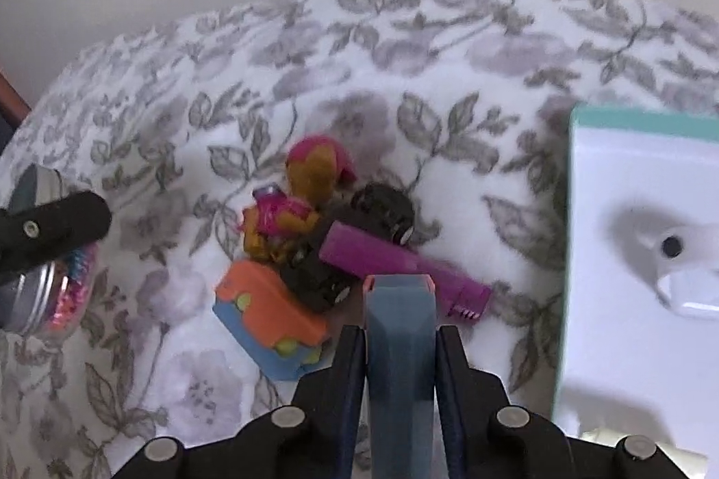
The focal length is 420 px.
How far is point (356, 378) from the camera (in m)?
0.099
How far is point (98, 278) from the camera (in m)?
0.273
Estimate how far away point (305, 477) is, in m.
0.066
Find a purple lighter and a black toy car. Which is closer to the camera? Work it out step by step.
Purple lighter: pixel (350, 249), depth ~ 19.1 cm
Black toy car: pixel (376, 209), depth ~ 21.4 cm
Depths: 19.1 < 21.4
Closer to the camera: purple lighter
